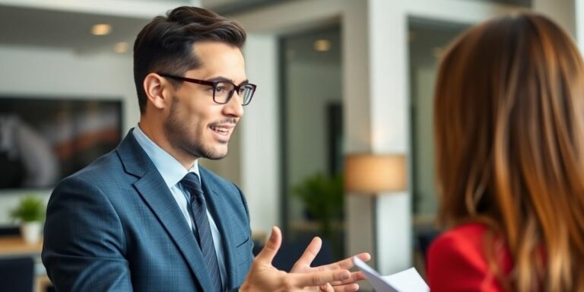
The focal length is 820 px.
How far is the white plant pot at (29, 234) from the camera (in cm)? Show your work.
Edge pixels: (31, 221), (31, 245)
Real size ≈ 18.8 cm
Apparent size = 245 - 221 = 24 px
Distance from the camera = focal length * real size / apparent size = 820 * 18.8 / 24 = 642.3 cm
